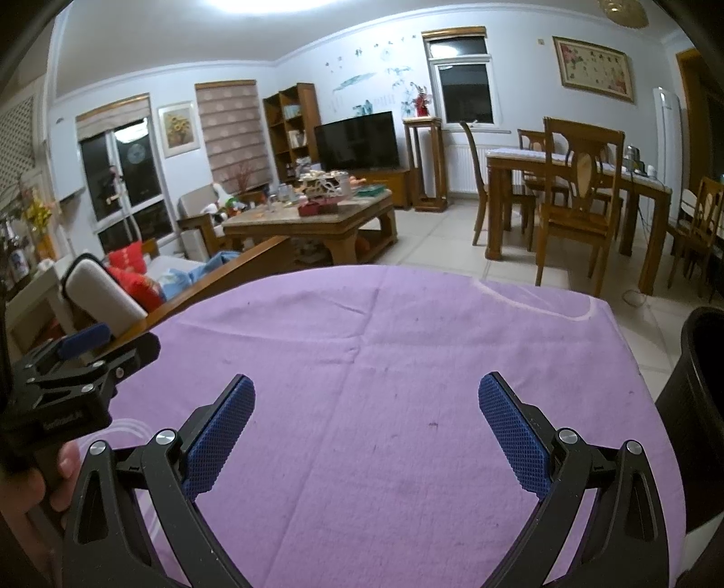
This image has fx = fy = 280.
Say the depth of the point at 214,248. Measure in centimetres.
Estimated at 251.2 cm.
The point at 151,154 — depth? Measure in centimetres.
About 228.8 cm.
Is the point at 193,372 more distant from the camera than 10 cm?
yep
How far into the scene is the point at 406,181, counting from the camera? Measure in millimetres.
Somewhere near 3059 mm.
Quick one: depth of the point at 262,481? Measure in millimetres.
Estimated at 136 mm.
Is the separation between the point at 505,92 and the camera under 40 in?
nope
